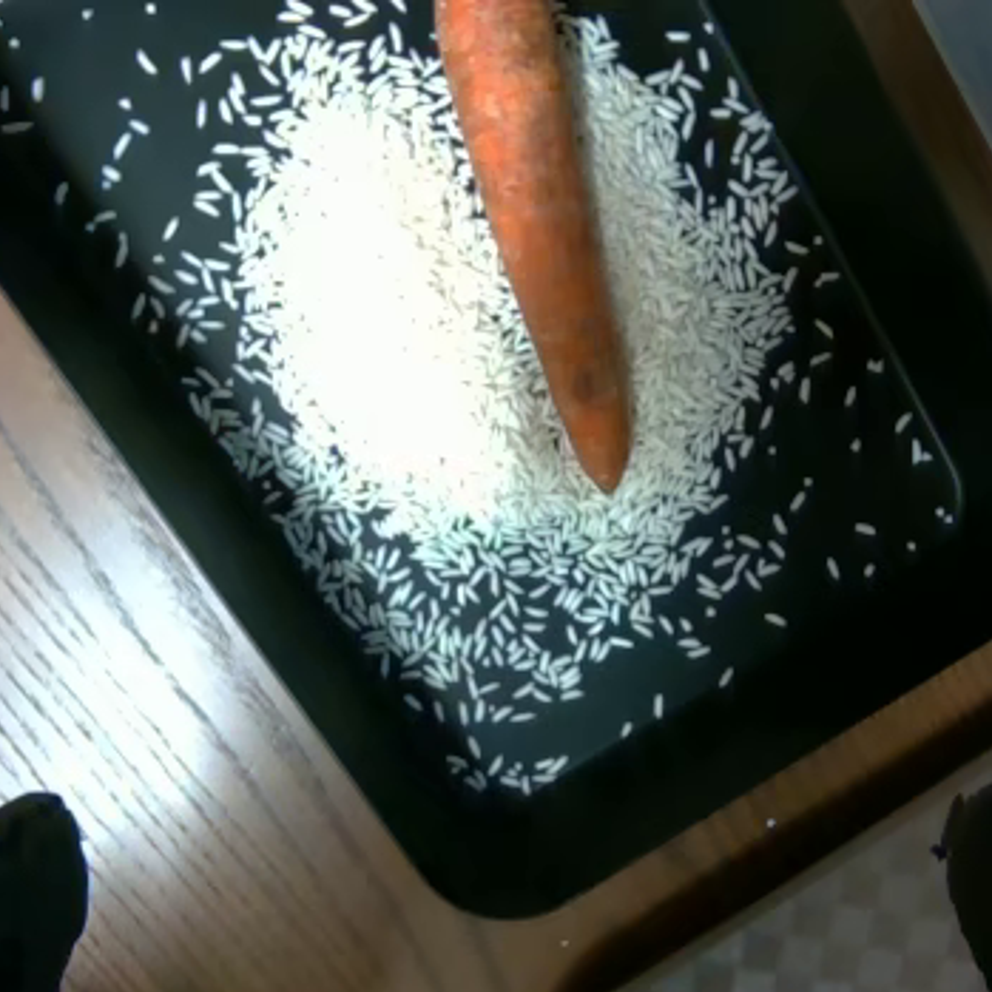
[request] Is the robot's gripper left of the carrot in this frame?
A: Yes B: No
[reply] A
[request] In this photo, would you say the black tray at pixel [513, 854] is down or up from the carrot?
A: up B: down
[reply] B
[request] Say the robot moves its gripper 300 millimetres forward in the direction it's pointing. Would the fingertips end up past where they'd be level with the carrot?
A: Yes B: No
[reply] A
[request] If the gripper moves 50 millimetres straight forward, do its fingertips undershoot the position level with the black tray at pixel [513, 854]?
A: No B: Yes
[reply] B
